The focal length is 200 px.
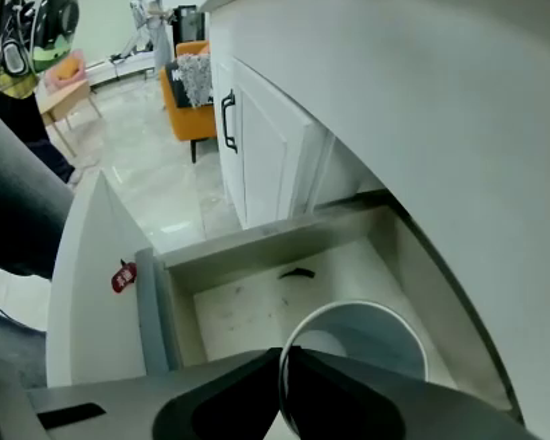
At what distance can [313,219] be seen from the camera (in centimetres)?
17.6

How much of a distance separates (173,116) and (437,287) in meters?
1.192

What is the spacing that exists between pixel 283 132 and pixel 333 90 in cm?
8.4

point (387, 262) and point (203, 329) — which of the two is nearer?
point (203, 329)

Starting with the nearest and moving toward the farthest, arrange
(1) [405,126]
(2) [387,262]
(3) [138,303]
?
(1) [405,126] < (3) [138,303] < (2) [387,262]

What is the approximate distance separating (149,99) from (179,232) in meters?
2.006

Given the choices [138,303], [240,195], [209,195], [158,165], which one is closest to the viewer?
[138,303]

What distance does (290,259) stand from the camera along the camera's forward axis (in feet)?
0.667

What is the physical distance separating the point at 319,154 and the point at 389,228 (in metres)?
0.113

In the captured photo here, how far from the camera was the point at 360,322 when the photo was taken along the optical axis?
10.8 centimetres

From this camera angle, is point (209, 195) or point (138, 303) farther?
point (209, 195)

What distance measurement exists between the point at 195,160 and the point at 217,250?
3.808 feet

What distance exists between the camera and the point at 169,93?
0.858m

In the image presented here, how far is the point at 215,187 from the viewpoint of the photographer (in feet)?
3.426

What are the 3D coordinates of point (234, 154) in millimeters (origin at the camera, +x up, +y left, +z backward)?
(164, 103, -498)

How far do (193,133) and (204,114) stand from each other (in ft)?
0.398

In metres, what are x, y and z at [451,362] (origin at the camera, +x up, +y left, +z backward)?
(-0.140, -0.180, -0.128)

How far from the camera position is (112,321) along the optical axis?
7.2cm

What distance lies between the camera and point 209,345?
0.505ft

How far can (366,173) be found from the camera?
0.615 ft

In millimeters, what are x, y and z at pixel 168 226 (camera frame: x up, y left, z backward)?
(-19, 501, -890)

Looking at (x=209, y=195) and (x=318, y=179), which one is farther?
(x=209, y=195)

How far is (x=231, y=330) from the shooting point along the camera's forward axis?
16.4cm
